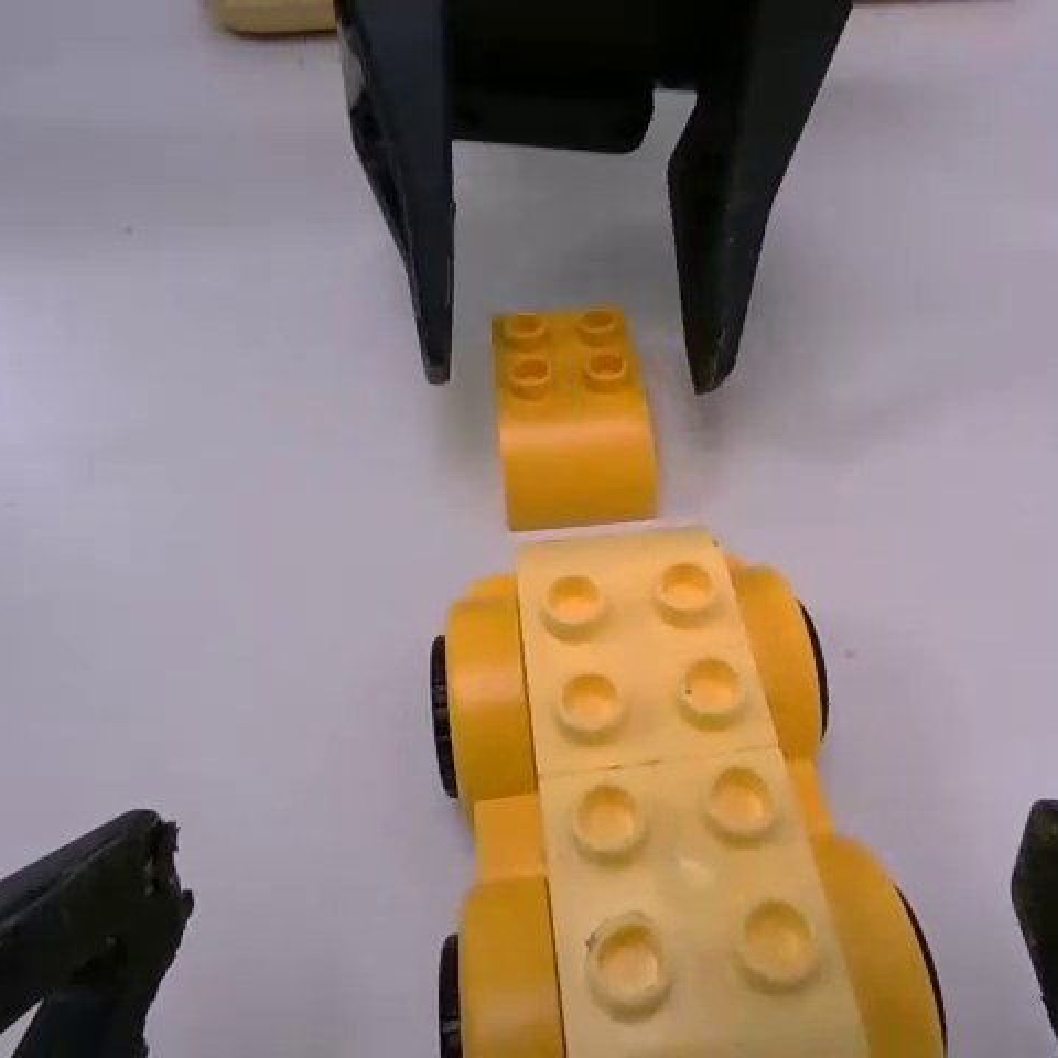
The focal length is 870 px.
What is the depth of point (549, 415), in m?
0.181
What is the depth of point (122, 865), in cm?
8.4
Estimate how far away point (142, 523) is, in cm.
19.1
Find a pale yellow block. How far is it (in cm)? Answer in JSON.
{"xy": [699, 948], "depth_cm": 9.6}
